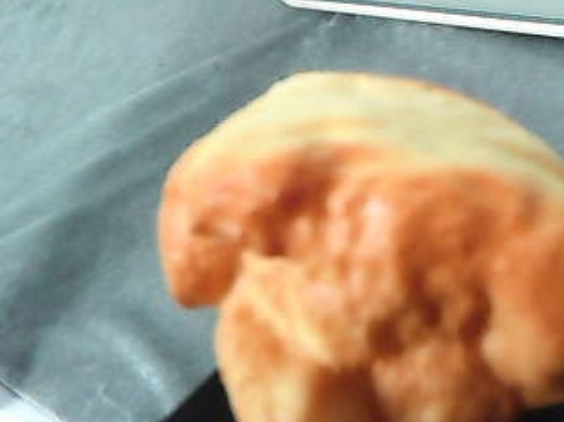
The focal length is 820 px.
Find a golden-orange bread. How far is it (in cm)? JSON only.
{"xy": [404, 261], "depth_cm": 7.4}
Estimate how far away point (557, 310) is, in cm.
7.5
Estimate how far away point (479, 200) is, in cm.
7.7
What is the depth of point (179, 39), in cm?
67.1
